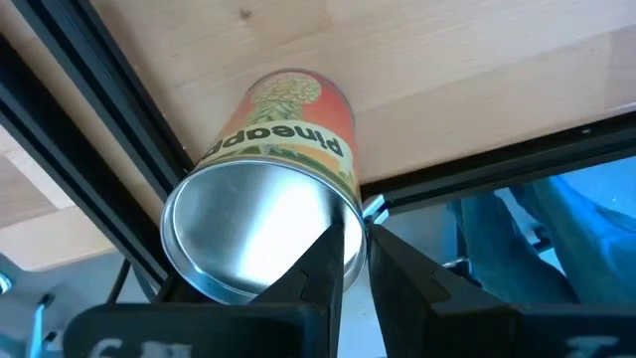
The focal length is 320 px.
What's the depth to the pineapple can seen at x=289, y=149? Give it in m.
0.10 m
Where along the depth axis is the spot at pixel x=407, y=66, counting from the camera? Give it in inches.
7 in
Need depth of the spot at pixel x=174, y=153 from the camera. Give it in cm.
20 cm
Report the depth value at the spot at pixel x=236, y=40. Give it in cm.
17 cm
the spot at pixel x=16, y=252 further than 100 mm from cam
Yes
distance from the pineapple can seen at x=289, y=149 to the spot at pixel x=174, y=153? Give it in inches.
5 in
